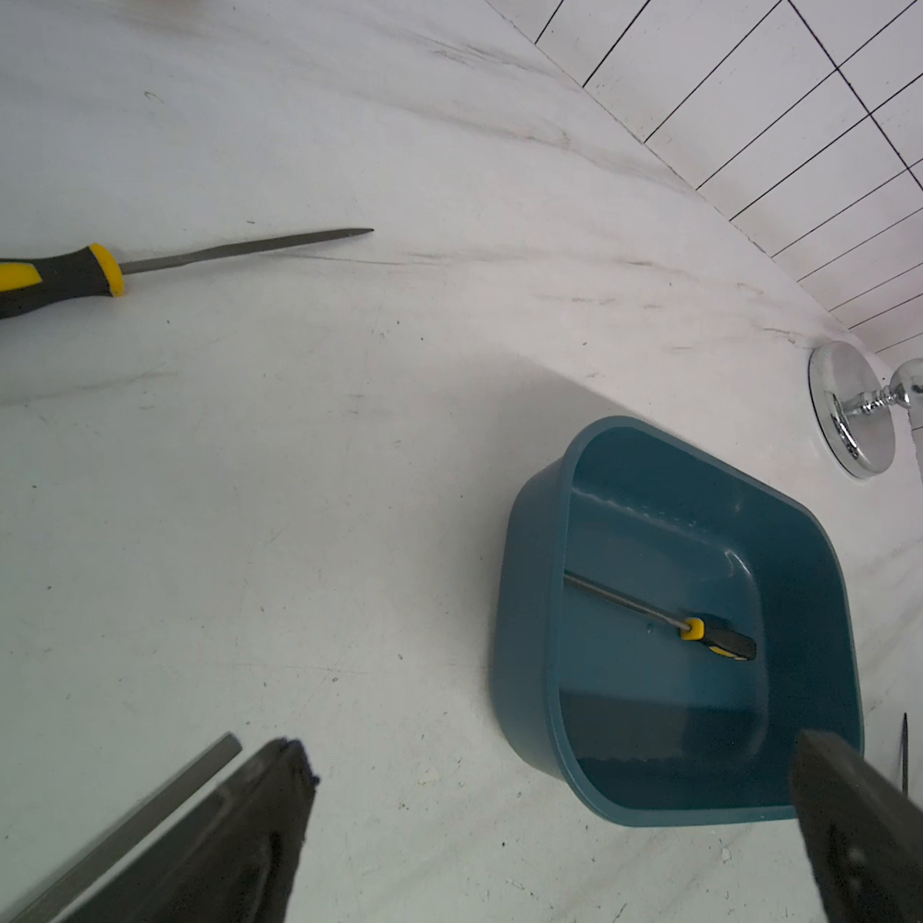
Query: Do you need to move left to be aligned with the dark teal storage box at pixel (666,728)?
Result: No
Query: How much farther forward along the tool axis is the dark teal storage box than the fingertips? Tell me briefly.
Result: 14.5 centimetres or so.
